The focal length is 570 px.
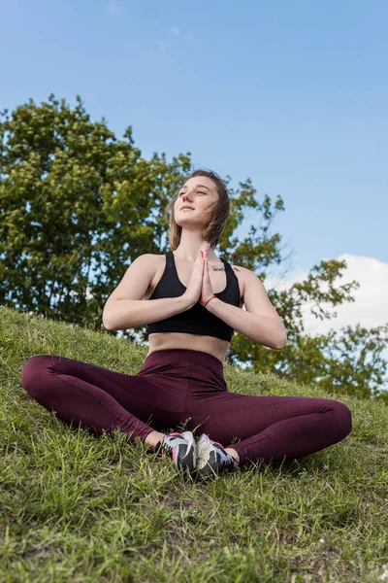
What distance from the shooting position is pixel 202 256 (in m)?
4.27

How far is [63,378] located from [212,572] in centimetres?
162

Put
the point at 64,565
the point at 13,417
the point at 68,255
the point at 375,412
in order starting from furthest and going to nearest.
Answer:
the point at 68,255
the point at 375,412
the point at 13,417
the point at 64,565

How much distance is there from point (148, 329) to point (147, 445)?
1005 millimetres

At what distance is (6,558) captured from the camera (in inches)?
97.3

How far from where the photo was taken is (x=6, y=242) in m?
18.6

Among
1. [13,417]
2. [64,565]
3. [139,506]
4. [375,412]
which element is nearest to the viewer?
[64,565]

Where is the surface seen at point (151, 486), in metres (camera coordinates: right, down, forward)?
(-0.24, 1.11, 3.27)

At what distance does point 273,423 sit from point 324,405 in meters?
0.37

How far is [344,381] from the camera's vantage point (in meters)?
19.0

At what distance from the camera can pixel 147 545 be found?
2773mm

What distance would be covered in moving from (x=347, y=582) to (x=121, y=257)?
15527mm

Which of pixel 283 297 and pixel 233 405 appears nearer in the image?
pixel 233 405

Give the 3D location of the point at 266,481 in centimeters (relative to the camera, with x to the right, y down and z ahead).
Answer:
(46, 121, 367)

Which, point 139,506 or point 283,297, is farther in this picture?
point 283,297

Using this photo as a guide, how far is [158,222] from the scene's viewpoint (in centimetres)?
1814

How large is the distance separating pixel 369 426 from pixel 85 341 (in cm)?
337

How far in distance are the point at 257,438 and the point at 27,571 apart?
1.75 metres

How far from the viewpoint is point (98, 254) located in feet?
59.0

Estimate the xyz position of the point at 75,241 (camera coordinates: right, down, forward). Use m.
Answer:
(-3.74, -1.57, 18.03)

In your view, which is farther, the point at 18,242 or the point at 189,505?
the point at 18,242

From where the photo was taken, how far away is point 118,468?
11.1 feet

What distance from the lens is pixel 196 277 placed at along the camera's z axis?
406 centimetres
